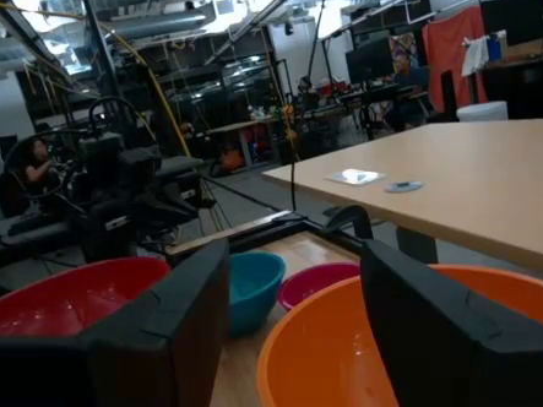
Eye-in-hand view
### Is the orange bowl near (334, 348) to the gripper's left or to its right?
Right.

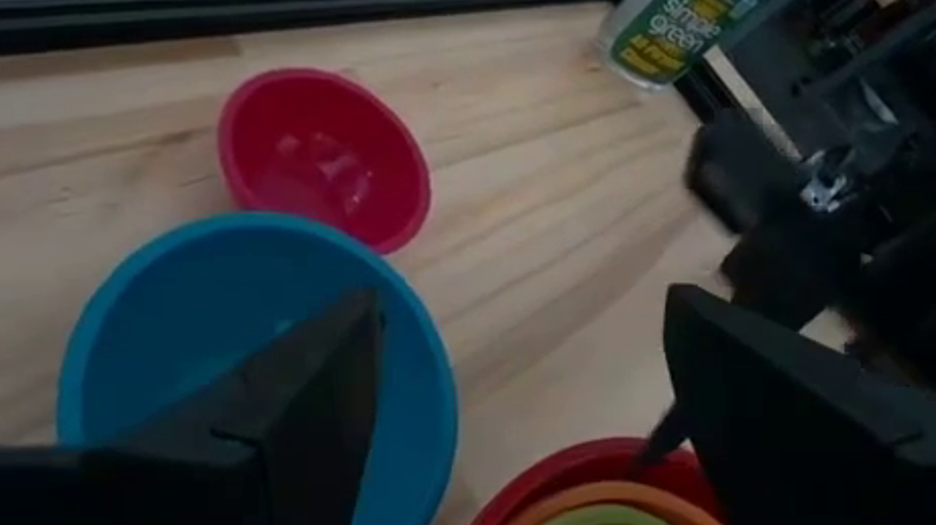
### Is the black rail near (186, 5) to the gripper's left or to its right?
Left.

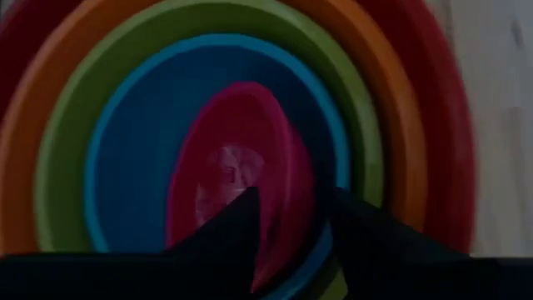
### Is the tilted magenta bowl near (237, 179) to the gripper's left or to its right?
Left.

